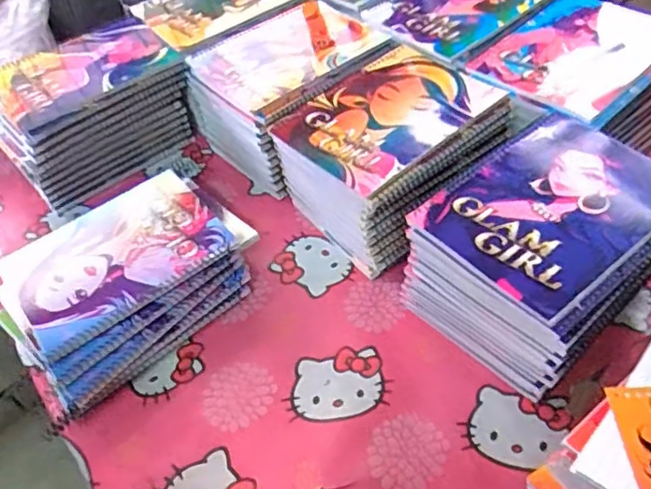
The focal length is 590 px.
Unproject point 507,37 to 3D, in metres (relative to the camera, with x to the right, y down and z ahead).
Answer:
(0.204, -0.231, 0.663)

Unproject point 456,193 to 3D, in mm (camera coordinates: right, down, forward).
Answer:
(113, -44, 506)

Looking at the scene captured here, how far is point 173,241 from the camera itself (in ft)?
1.935

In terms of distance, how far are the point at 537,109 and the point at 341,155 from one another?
8.03 inches

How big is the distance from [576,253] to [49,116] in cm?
55.2

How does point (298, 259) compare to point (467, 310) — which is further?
point (298, 259)

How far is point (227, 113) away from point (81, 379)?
337mm

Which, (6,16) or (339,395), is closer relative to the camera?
(339,395)

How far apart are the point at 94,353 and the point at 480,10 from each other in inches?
22.54

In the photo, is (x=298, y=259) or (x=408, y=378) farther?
(x=298, y=259)

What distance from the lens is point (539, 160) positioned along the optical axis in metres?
0.525

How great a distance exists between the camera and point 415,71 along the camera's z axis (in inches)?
25.01

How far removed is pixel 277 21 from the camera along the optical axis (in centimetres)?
73.7

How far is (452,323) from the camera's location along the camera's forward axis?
1.727 feet

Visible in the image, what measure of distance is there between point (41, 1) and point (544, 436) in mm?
810

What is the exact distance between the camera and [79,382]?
520mm

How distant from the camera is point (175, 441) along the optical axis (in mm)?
516

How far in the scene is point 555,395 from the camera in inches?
19.98

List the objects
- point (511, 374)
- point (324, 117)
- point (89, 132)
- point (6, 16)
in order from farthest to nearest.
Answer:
point (6, 16) > point (89, 132) > point (324, 117) > point (511, 374)

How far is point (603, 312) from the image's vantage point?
1.473 feet

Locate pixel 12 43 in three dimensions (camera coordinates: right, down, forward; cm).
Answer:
(-41.3, -26.5, 78.0)

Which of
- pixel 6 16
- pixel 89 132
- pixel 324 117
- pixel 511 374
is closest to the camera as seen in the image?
pixel 511 374

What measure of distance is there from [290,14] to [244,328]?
0.407 meters
